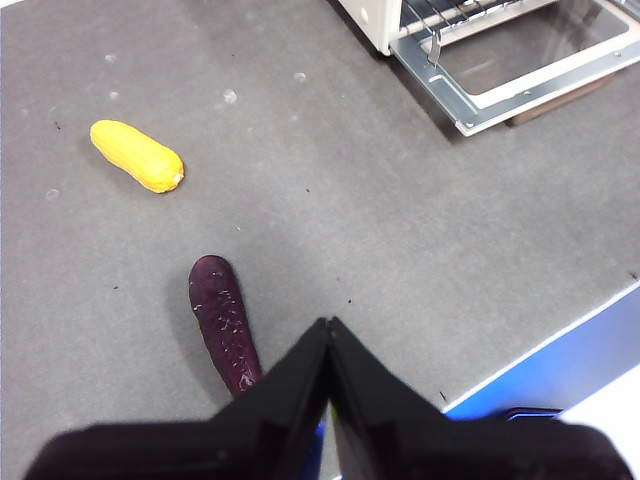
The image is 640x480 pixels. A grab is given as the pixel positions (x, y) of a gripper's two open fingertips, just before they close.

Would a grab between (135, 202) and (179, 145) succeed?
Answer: Yes

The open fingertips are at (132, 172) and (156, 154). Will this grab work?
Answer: No

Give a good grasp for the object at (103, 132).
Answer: [[119, 181], [160, 141]]

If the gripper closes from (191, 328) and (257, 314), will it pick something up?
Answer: Yes

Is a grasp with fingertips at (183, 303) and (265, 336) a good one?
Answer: Yes

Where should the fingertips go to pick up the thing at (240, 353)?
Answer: [[192, 336], [259, 312]]

